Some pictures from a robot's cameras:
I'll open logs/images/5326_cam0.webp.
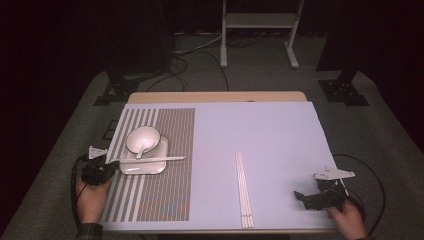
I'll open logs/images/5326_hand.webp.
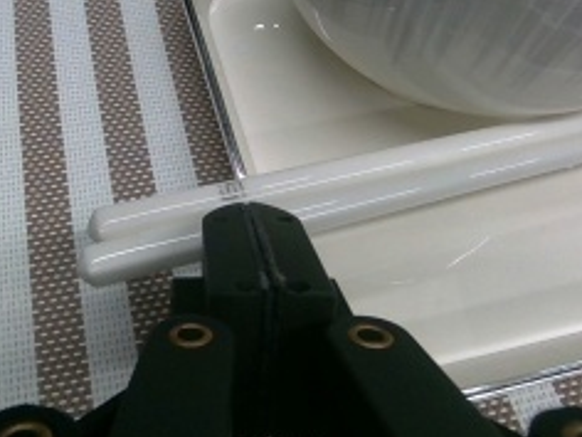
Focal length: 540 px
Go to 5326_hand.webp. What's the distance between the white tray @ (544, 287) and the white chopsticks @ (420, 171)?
about 0.045 metres
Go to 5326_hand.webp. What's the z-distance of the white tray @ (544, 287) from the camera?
about 0.142 metres
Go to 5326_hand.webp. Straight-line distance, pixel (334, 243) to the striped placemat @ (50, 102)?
about 0.089 metres
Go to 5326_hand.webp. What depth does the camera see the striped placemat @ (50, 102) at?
about 0.145 metres
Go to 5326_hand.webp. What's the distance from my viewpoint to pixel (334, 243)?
about 0.139 metres
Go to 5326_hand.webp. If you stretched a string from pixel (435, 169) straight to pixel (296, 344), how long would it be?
about 0.066 metres
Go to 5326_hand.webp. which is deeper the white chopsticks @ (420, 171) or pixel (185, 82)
pixel (185, 82)
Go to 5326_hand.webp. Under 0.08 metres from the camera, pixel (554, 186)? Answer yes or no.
no
